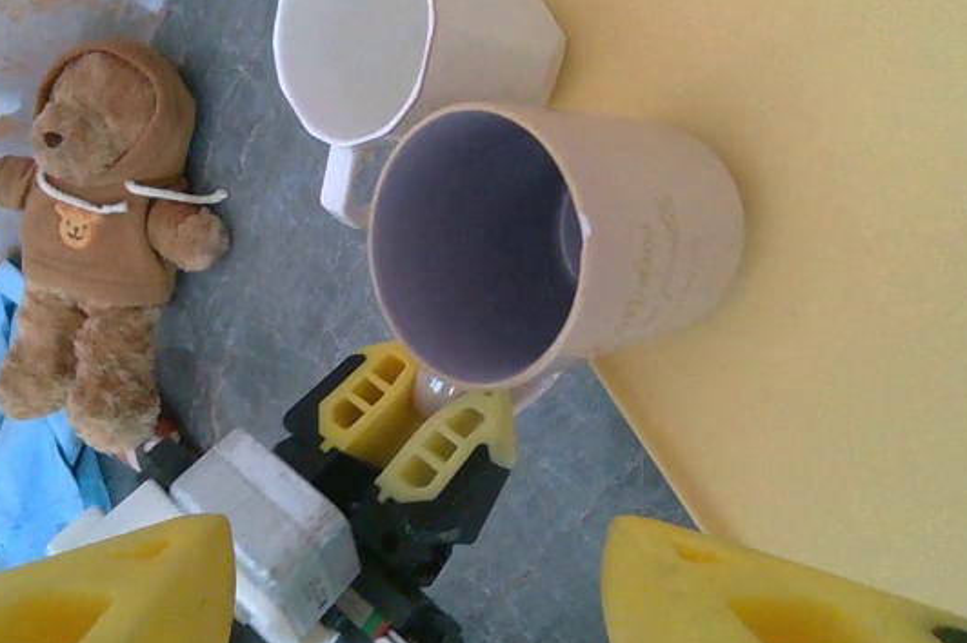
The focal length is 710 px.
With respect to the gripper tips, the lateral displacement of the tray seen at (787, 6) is one hundred thirty-seven millimetres to the right.
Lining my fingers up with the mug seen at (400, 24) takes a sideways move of eight millimetres to the left.
